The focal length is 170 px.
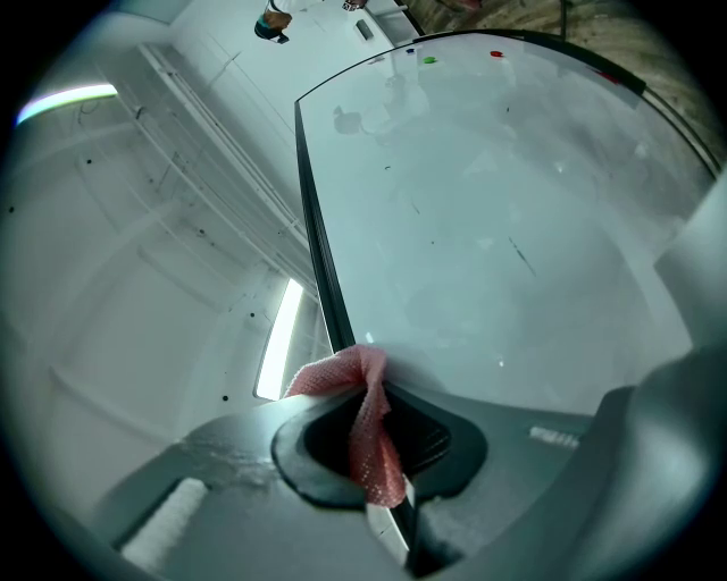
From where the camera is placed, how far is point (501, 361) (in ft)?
0.289

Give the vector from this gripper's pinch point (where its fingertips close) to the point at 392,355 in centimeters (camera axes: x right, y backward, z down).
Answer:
(0.9, -0.1, -1.2)

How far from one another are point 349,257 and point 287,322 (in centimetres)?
147.7

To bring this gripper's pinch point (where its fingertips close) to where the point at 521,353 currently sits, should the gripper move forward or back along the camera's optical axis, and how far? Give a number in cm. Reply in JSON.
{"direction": "back", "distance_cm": 2.7}

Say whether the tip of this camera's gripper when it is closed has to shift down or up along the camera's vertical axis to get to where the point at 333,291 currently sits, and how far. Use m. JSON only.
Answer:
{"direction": "up", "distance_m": 0.056}

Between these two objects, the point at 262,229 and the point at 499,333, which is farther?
the point at 262,229

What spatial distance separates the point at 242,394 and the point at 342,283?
2.102 meters

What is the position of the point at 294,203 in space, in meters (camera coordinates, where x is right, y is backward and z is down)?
(-1.046, -2.191, -1.302)

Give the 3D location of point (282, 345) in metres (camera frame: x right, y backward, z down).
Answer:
(-0.677, -1.249, 0.411)

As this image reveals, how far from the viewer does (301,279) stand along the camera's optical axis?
8.224 ft

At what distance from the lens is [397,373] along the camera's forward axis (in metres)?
0.108

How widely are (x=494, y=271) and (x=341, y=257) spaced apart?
113 millimetres

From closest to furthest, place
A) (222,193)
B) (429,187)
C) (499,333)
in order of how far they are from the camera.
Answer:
1. (499,333)
2. (429,187)
3. (222,193)

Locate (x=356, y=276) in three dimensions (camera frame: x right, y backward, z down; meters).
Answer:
(-0.009, -0.128, -0.013)

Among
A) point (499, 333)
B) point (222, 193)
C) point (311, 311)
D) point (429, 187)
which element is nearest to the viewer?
point (499, 333)

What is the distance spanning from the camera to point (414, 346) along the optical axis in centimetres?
10.8

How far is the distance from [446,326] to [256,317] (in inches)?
95.04

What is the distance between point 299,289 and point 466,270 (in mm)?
1806

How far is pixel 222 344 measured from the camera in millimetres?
1453

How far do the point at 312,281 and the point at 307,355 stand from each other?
1.137 m

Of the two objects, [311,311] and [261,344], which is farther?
[311,311]

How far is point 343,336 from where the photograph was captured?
12.3cm

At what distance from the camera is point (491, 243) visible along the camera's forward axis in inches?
4.02

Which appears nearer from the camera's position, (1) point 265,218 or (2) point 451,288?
(2) point 451,288

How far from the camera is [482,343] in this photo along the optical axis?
9.5 centimetres

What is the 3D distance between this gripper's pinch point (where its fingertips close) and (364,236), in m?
0.102

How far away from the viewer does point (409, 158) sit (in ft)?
0.435
